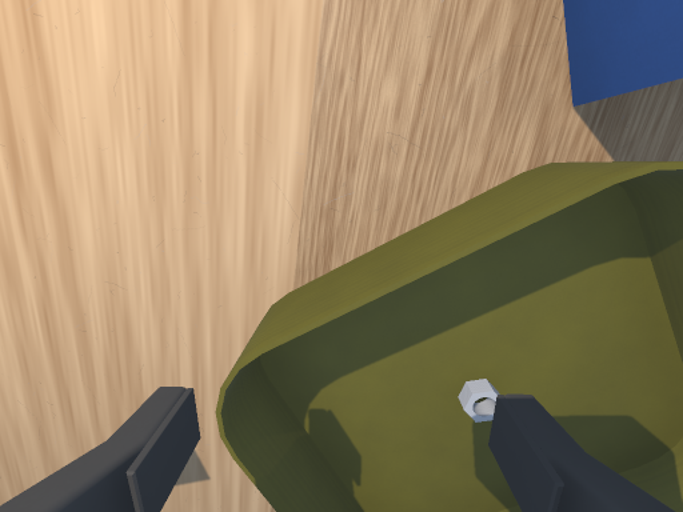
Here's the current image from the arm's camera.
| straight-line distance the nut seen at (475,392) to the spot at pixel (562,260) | 0.081 m |
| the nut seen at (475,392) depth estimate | 0.166 m |
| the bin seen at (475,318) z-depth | 0.164 m |
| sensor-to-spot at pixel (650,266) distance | 0.152 m |
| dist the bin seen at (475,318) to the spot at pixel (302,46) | 0.156 m |
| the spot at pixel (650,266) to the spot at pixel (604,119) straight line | 0.076 m |
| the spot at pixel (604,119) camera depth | 0.137 m |
